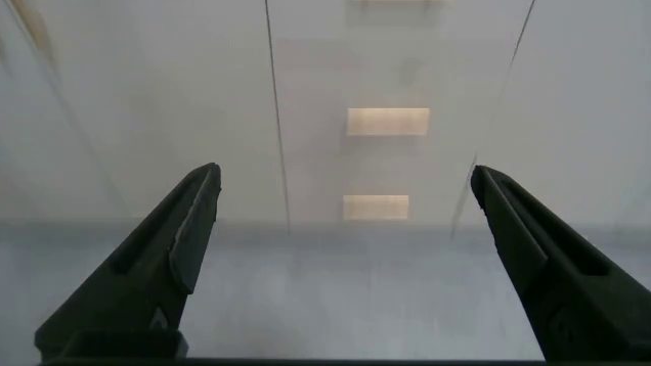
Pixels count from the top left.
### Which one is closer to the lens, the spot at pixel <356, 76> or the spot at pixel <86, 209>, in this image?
The spot at pixel <356, 76>.

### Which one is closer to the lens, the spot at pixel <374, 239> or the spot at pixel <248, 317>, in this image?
The spot at pixel <248, 317>.

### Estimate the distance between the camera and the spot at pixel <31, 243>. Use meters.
About 0.944 m.

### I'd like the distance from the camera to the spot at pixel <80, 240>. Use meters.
About 0.952 m.

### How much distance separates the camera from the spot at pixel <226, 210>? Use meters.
About 0.838 m.

